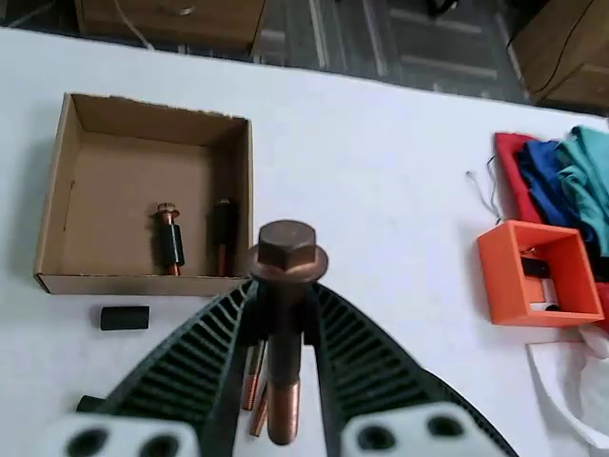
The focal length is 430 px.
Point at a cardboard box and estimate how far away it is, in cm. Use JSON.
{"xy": [57, 190], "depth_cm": 35.0}
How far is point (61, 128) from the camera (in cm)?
36.6
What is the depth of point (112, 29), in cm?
134.5
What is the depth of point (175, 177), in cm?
41.9
